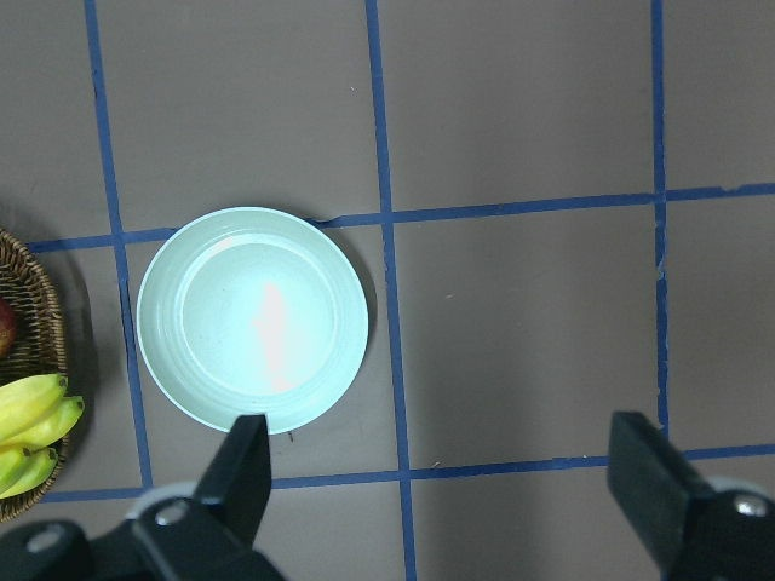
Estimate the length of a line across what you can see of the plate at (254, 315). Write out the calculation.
True size ≈ 19.6 cm
Opposite edges: (137, 320), (367, 320)
Size in pixels = 367 - 137 = 230 px
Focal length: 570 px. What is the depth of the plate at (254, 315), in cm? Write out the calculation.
Depth = focal length · true size / size in pixels = 570 · 19.6 / 230 = 48.6 cm
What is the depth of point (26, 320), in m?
0.50
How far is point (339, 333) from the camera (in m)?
0.50
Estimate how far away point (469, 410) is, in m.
0.51
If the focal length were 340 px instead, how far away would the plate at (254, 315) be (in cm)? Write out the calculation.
Depth = focal length · true size / size in pixels = 340 · 19.6 / 230 = 29.0 cm
